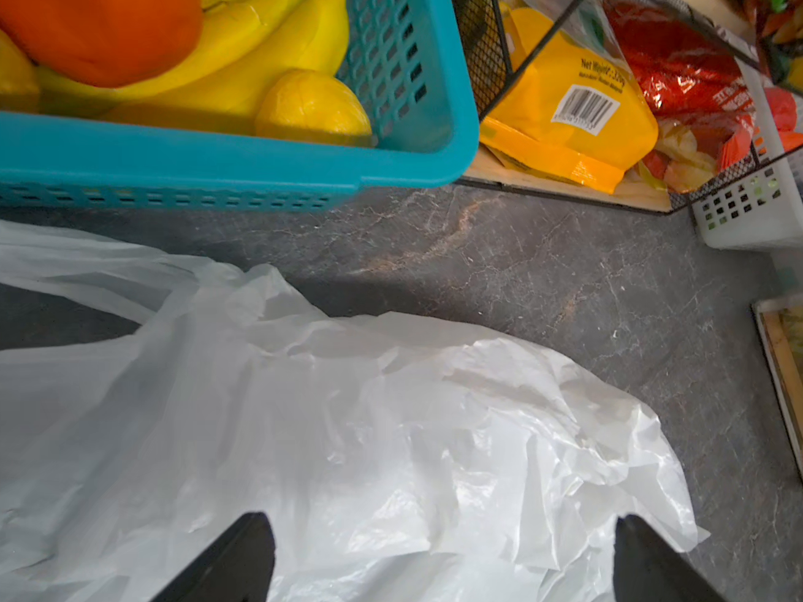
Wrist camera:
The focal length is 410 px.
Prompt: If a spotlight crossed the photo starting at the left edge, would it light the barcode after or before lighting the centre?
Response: after

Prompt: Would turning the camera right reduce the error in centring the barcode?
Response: yes

